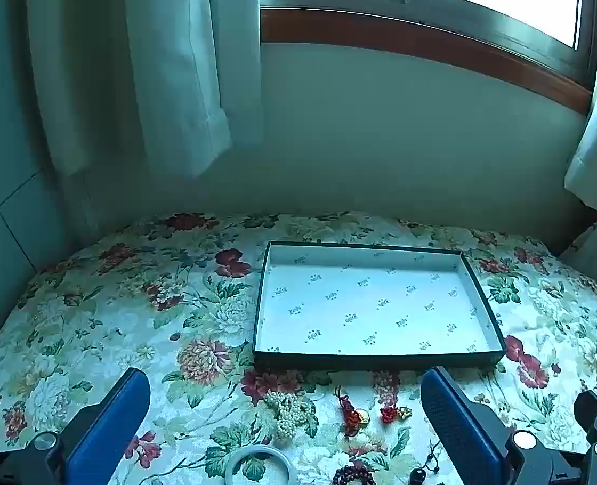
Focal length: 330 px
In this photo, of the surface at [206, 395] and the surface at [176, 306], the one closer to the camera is the surface at [206, 395].
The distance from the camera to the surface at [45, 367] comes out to 33.1 centimeters.
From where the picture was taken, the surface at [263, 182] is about 69.3 centimeters away.
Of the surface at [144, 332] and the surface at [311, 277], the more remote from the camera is the surface at [311, 277].
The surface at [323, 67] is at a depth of 56.7 centimeters.
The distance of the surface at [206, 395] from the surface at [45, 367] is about 24.9 centimeters.
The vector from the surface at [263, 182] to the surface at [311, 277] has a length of 28.2 centimeters.
